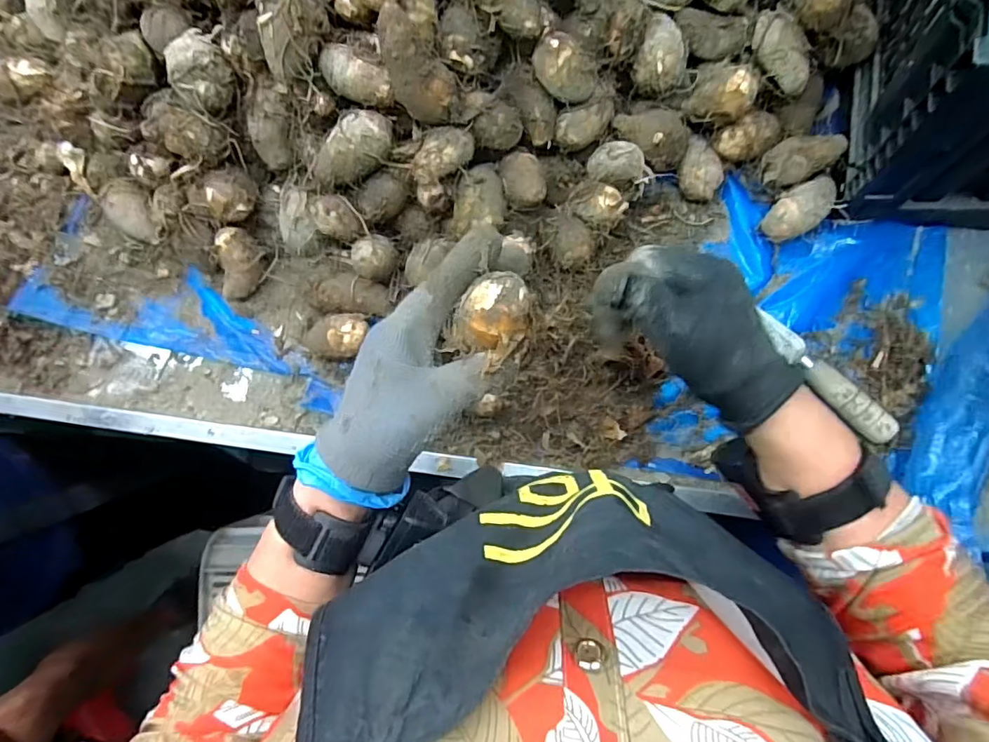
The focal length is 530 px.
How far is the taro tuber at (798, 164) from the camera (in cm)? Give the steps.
Edge pixels: (761, 179), (845, 137)
Real size ≈ 8.4 cm
Size in the image = √((845 - 761)² + (179 - 137)²) = 94 px
Depth = focal length · real size / size in the image = 530 · 8.4 / 94 = 47.4 cm
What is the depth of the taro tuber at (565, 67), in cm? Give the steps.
Edge pixels: (540, 39), (589, 98)
Real size ≈ 5.9 cm
Size in the image = √((589 - 540)² + (98 - 39)²) = 77 px
Depth = focal length · real size / size in the image = 530 · 5.9 / 77 = 40.6 cm
